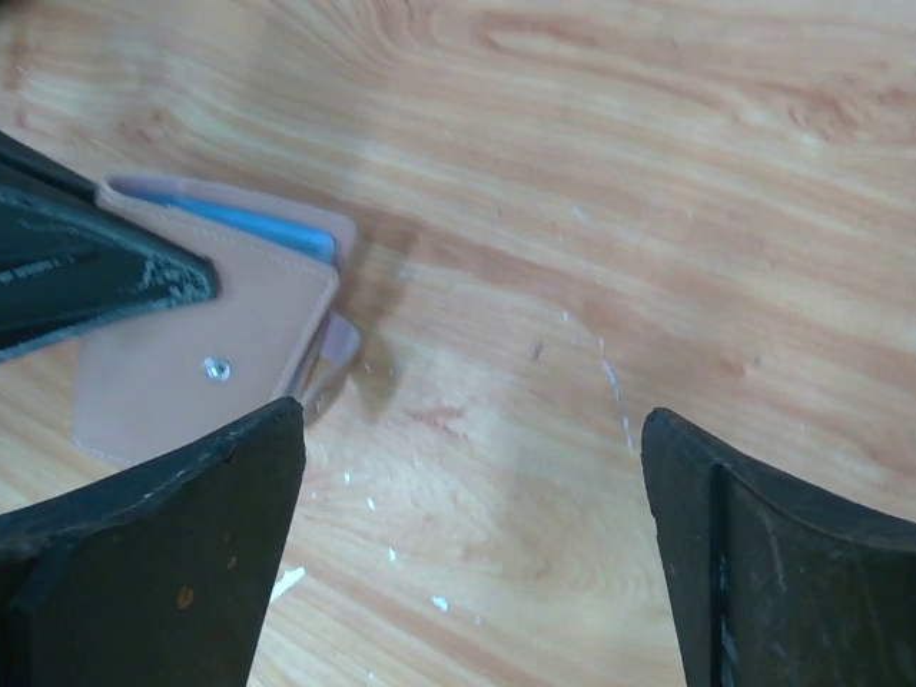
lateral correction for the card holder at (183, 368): left
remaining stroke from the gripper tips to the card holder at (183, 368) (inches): 1.8
